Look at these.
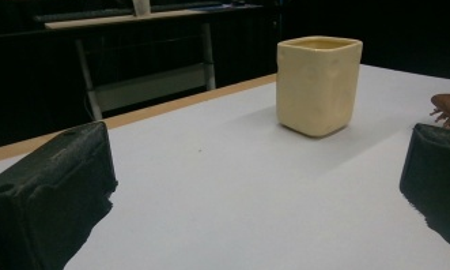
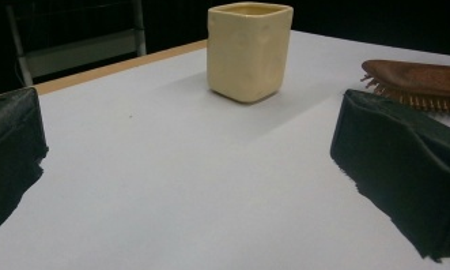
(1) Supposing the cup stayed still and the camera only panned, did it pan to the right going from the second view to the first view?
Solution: No
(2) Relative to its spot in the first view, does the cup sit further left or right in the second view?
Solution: Left
